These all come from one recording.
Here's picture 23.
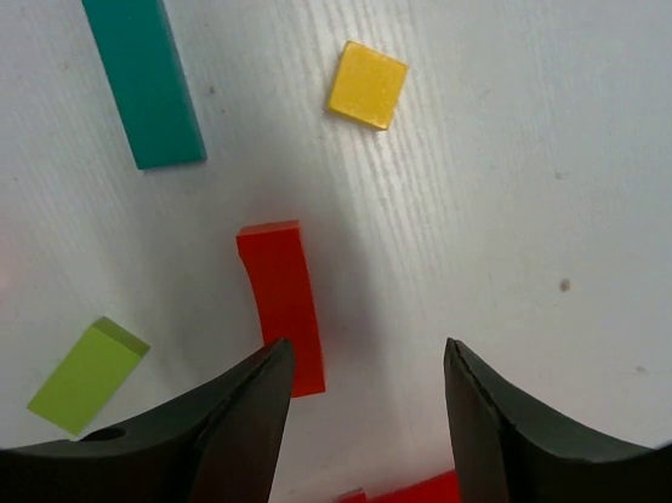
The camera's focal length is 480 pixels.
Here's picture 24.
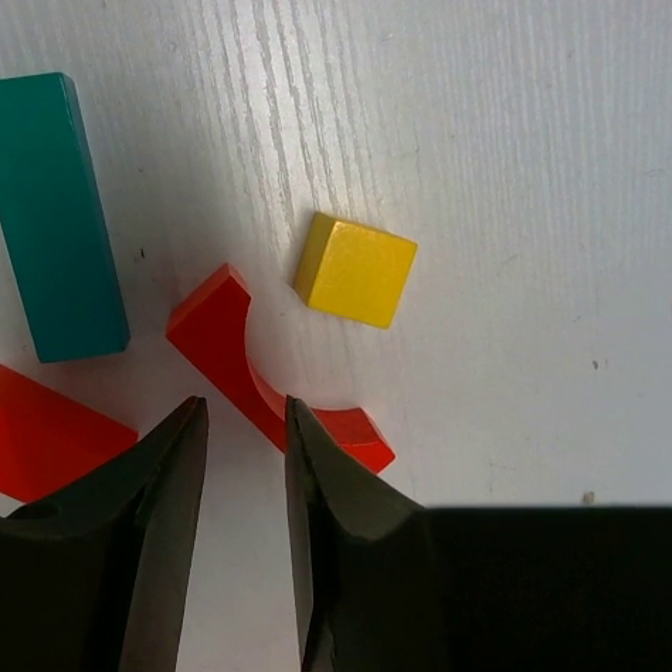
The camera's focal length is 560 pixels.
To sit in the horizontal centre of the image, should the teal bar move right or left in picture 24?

Right.

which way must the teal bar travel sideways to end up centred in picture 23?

Right.

